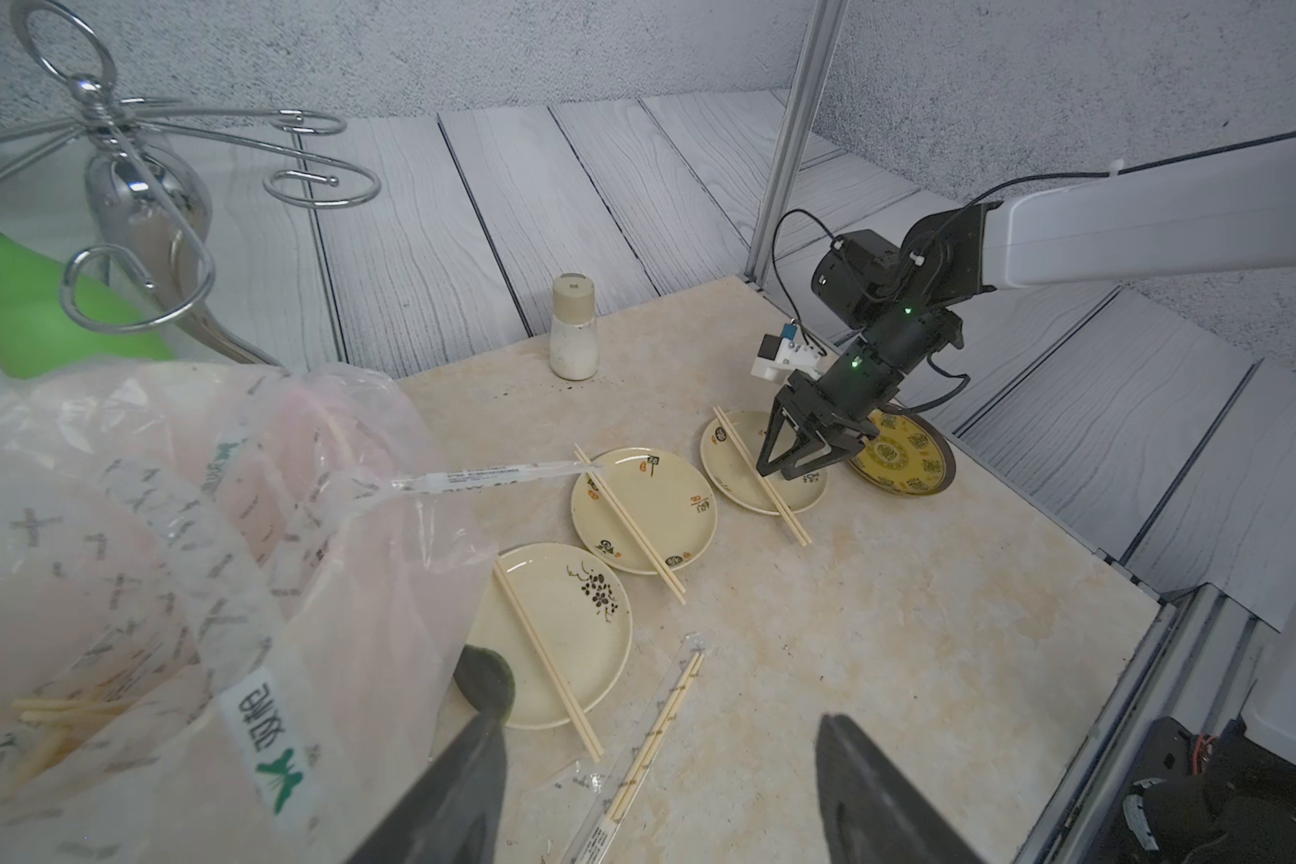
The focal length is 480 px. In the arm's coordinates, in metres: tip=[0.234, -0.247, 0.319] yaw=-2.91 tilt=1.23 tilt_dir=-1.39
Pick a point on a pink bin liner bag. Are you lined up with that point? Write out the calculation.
Pink bin liner bag: pixel (163, 525)
Going straight down, the gripper lands: below the picture
Gap right in the picture ≈ -0.172 m
Gap up in the picture ≈ 0.078 m
Picture right, in the arm's axes = (cos(yaw), sin(yaw)) = (cos(-2.91), sin(-2.91)) = (-0.973, -0.230)
Picture up, in the arm's axes = (-sin(yaw), cos(yaw)) = (0.230, -0.973)
Move = gap right × picture right + gap up × picture up = -0.172 × (-0.973, -0.230) + 0.078 × (0.230, -0.973) = (0.185, -0.036) m
Target = tip + move = (0.234, -0.247) + (0.185, -0.036) = (0.419, -0.283) m
Length of the move = √(0.185² + (-0.036)²) = 0.188 m
Lined up (within 0.02 m)? 0.188 ≥ 0.02, so no
